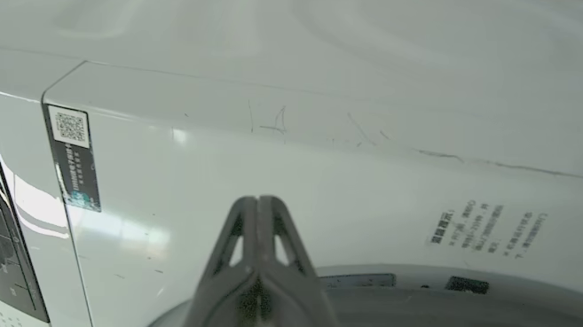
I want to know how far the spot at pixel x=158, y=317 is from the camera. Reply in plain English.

The spot at pixel x=158, y=317 sits about 0.293 meters away.

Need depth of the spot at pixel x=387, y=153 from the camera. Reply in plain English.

Close to 0.220 meters.

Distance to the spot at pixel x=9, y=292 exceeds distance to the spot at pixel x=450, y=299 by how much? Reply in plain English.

Approximately 0.097 meters.

